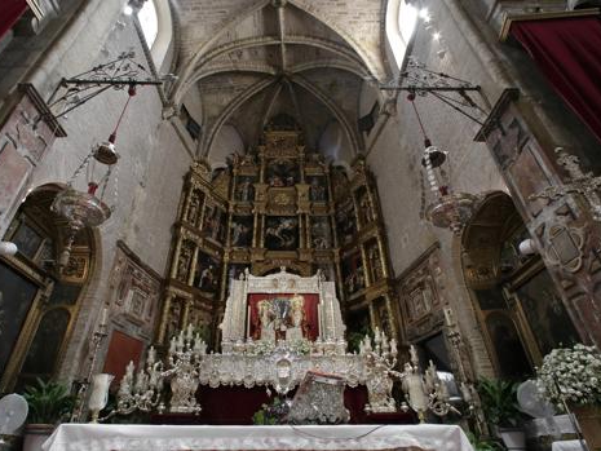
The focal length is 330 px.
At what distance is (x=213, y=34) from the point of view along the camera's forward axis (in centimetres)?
1455

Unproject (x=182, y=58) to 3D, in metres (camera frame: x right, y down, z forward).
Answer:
(-5.22, -7.33, 14.29)

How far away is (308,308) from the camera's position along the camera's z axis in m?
11.7

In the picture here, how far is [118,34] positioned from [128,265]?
22.5 ft

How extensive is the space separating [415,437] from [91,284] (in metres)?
8.42

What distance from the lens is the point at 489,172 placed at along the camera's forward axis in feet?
24.3

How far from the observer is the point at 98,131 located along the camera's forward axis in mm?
8494

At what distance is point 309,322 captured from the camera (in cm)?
1145

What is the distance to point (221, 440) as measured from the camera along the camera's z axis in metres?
3.01

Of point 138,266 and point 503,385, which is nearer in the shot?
point 503,385

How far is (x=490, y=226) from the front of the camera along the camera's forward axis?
866 cm

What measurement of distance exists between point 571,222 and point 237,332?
9231 mm

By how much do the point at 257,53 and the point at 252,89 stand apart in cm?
183

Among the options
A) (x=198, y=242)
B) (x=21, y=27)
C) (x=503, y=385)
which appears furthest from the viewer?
(x=198, y=242)

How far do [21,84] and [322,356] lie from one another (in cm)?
806

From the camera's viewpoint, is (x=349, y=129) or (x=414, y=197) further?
(x=349, y=129)

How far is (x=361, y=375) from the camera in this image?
803 centimetres

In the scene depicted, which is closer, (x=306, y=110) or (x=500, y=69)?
(x=500, y=69)

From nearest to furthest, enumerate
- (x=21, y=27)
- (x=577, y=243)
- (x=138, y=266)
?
(x=577, y=243) < (x=21, y=27) < (x=138, y=266)

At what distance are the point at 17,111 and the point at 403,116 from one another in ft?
36.8

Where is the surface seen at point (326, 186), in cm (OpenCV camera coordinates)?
(134, -210, 1815)

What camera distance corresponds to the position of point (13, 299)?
7.33 m

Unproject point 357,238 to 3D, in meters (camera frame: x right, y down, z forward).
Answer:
(2.40, 0.56, 14.51)
